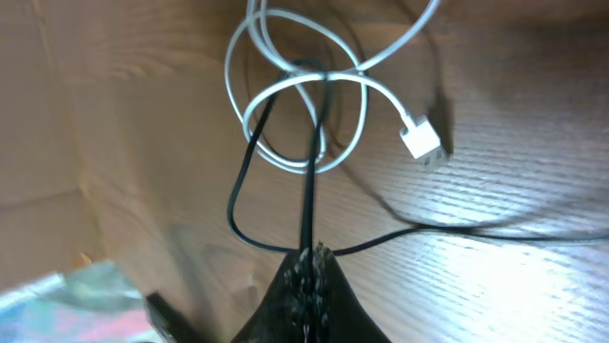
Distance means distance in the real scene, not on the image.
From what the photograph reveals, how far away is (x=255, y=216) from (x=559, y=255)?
21.0 centimetres

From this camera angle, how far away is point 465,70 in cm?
13.4

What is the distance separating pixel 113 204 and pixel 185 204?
34.9 cm

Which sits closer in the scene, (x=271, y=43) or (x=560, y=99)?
(x=560, y=99)

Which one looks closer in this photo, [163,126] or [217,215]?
[217,215]

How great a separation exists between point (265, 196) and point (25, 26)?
767 mm

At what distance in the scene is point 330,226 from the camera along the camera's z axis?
21.4 cm

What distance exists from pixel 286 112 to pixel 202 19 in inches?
4.78

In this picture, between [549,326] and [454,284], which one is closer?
[549,326]

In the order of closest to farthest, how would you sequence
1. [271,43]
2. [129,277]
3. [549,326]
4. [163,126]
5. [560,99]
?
[560,99] → [549,326] → [271,43] → [163,126] → [129,277]

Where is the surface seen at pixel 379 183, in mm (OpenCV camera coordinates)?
(45, 8, 178)

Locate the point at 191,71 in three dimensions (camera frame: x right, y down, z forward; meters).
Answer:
(-0.103, -0.092, 0.290)

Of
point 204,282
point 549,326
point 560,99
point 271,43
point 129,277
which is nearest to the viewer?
point 560,99

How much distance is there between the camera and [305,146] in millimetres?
212

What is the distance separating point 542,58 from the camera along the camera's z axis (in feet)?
0.38

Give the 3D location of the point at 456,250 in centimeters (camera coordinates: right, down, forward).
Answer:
(7.9, 4.1, 15.7)

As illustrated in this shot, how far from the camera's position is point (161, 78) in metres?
0.34

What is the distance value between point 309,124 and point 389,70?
6.5cm

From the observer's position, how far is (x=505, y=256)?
5.56 inches

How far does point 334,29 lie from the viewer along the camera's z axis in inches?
6.86

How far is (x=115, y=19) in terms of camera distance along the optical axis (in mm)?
386

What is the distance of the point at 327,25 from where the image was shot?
0.18 meters

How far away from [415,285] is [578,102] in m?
0.12
